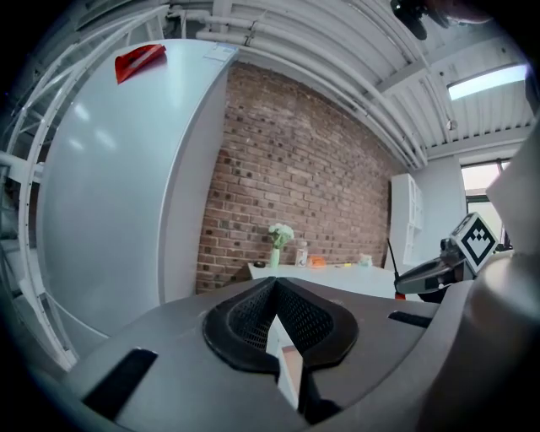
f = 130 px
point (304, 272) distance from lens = 78 cm
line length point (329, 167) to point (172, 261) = 122 cm
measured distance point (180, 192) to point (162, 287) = 21 cm
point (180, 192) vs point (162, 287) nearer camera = point (162, 287)
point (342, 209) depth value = 110 cm
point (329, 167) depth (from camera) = 105 cm
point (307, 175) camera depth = 97 cm
